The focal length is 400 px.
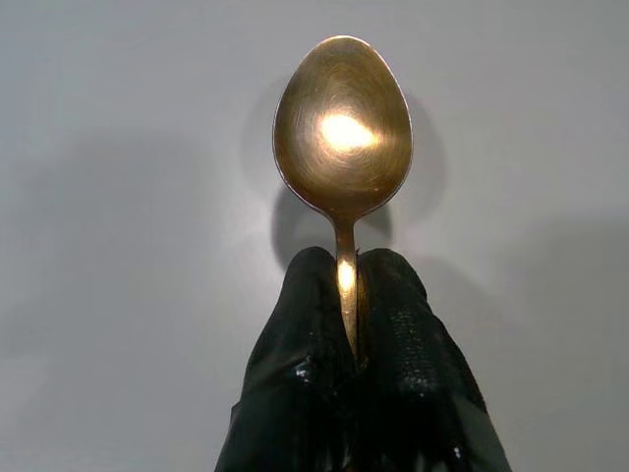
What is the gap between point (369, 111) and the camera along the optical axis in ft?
0.384

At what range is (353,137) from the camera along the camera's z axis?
4.66 inches

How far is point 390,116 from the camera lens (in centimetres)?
11.6

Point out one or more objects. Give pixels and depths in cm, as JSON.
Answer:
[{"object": "spoon", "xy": [342, 127], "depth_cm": 11.8}]

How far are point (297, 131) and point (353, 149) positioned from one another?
1.7cm

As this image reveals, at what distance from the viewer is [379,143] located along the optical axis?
0.117m

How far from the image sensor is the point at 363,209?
0.116 metres

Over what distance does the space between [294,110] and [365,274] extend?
5.4cm

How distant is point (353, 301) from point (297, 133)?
5.3cm

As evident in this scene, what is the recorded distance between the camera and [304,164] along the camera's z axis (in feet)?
0.381

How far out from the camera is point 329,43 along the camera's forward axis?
0.115m

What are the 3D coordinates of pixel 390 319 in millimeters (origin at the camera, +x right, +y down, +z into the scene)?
(13, 15, 70)

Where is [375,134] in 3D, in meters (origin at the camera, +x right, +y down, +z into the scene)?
(0.018, -0.030, 0.118)

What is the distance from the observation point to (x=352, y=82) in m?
0.116

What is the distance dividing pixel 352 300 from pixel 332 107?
5.9 cm
